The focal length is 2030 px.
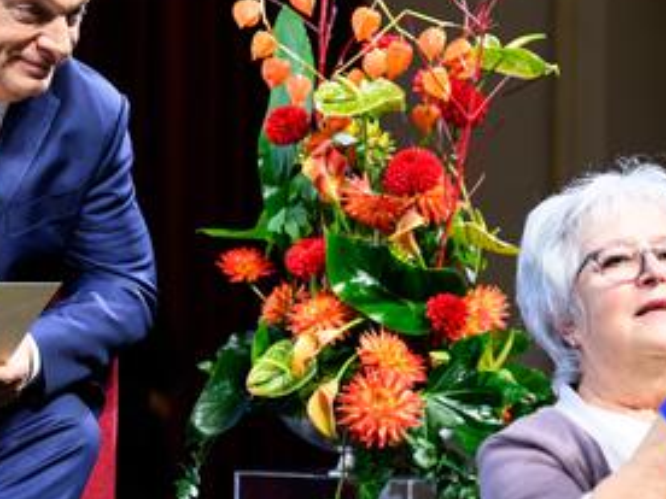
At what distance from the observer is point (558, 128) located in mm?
6444

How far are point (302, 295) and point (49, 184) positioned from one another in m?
0.46

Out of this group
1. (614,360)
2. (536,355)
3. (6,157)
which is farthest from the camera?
(536,355)

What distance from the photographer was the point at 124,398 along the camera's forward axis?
5955 millimetres

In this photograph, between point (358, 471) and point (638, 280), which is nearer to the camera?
point (638, 280)

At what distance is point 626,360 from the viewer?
182 cm

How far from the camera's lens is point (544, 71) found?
10.5 ft

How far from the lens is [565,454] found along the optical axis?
1764 mm

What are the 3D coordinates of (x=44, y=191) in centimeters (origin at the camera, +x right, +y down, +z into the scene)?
(-41, -8, 291)

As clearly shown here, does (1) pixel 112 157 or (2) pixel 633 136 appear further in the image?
(2) pixel 633 136

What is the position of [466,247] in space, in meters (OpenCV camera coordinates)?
(0.21, 0.00, 3.19)

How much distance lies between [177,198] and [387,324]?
300 centimetres

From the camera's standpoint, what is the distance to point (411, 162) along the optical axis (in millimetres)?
3047

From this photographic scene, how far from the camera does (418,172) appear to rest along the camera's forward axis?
10.00ft

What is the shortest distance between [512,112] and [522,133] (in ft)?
0.25

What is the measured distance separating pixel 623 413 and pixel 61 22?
1.29 meters

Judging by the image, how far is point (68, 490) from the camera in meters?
2.80

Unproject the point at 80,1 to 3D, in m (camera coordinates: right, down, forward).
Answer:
(-0.36, -0.35, 2.87)

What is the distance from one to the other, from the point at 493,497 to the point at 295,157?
153cm

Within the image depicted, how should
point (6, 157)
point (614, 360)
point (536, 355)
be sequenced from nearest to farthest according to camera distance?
1. point (614, 360)
2. point (6, 157)
3. point (536, 355)

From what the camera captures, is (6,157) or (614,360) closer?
(614,360)

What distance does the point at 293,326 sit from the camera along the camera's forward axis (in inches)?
122

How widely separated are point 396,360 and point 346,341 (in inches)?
5.6
